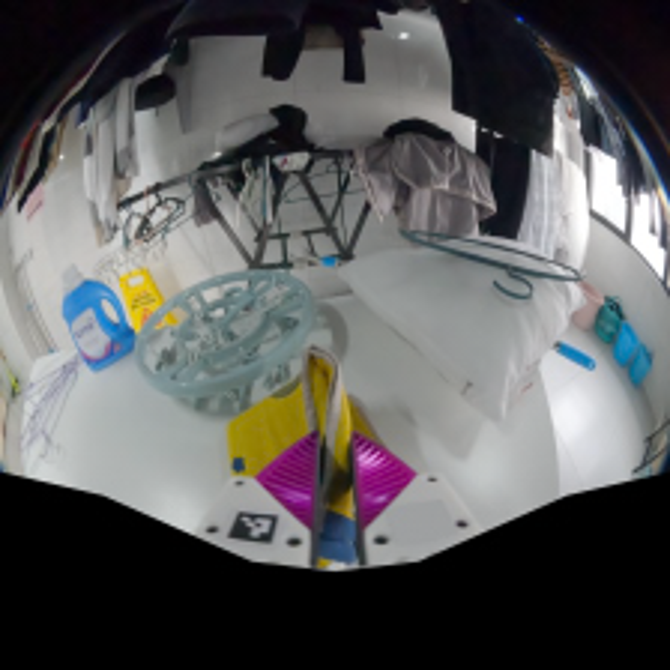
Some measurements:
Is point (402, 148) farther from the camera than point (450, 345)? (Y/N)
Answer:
Y
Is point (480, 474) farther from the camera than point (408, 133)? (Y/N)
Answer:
N
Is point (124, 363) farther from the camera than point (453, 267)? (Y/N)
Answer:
Y
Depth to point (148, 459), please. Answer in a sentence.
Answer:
The distance from the camera to point (148, 459) comes out to 25.5 cm.
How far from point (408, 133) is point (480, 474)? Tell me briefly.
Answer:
As the crow flies, point (480, 474) to point (408, 133) is 107.0 cm.
